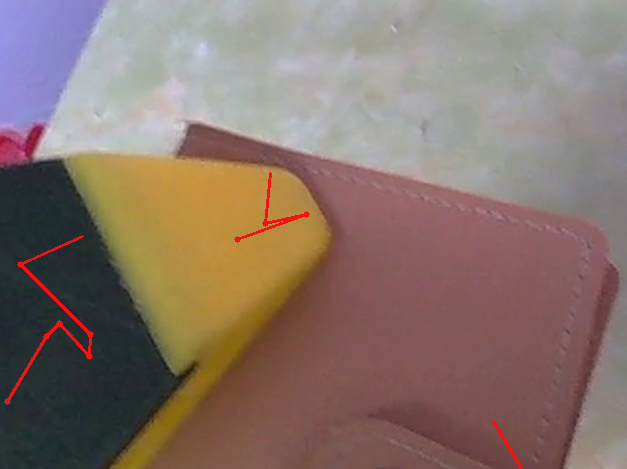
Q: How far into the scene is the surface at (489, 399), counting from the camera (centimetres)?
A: 11.9 centimeters.
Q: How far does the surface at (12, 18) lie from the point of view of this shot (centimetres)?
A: 59.1 centimeters.
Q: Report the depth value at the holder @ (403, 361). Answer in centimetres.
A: 12.3 centimeters.
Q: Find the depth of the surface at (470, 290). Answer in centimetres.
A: 12.3 centimeters.
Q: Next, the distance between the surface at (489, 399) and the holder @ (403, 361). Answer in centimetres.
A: 1.5 centimeters.
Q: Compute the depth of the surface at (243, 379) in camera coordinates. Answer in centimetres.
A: 12.7 centimeters.
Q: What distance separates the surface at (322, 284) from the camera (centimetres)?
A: 12.8 centimeters.
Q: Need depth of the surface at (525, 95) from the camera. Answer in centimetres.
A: 29.4 centimeters.
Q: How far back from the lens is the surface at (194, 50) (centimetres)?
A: 45.4 centimeters.
